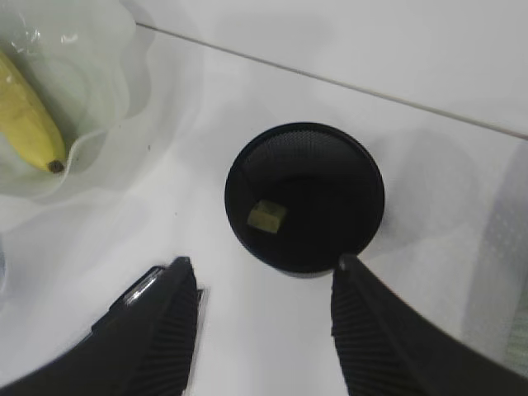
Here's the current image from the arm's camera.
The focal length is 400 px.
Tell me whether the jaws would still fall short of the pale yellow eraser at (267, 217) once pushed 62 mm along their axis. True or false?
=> true
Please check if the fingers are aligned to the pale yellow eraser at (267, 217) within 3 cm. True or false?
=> false
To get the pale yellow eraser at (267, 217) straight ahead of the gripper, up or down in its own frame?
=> down
